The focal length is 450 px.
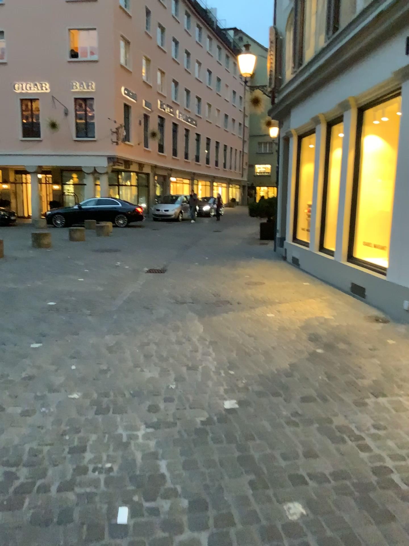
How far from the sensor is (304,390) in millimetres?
3096

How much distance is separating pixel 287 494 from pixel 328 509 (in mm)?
185

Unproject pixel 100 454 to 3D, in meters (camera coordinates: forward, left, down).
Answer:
(2.33, 0.54, 0.97)

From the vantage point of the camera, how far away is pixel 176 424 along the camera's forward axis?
2637 mm

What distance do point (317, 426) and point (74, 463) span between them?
4.43 feet

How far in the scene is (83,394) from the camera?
305 cm

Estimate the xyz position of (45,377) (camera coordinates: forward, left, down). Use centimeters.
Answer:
(334, 118, 82)

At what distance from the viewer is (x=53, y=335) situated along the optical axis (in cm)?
432

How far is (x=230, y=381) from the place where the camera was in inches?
128

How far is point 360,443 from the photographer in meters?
2.43

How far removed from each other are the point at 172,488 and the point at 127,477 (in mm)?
231

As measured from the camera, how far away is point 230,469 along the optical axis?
7.24 ft

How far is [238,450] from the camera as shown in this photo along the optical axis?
2.37 m

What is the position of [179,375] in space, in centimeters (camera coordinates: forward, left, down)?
(337, 18, 81)

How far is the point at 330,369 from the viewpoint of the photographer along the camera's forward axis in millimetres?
3477
